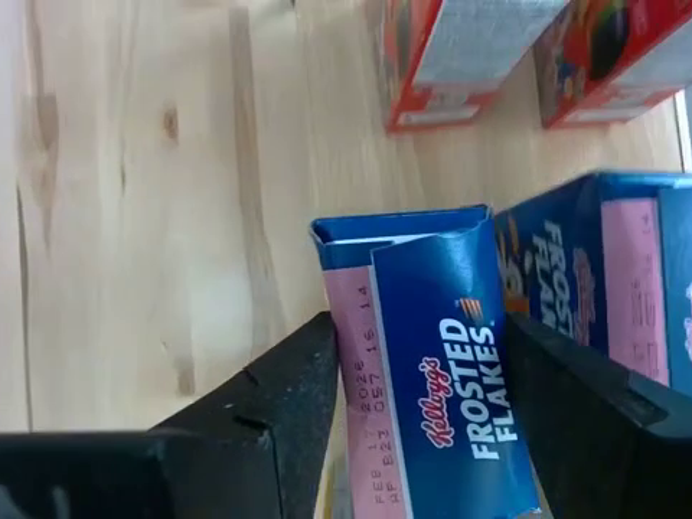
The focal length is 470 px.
If the red box @ (453, 43) were pushed to the left in the image, would it end up nearer the photo's centre? yes
To lose sight of the red box @ (453, 43) as quickly as possible by panning, which way should the camera go, right or left? left
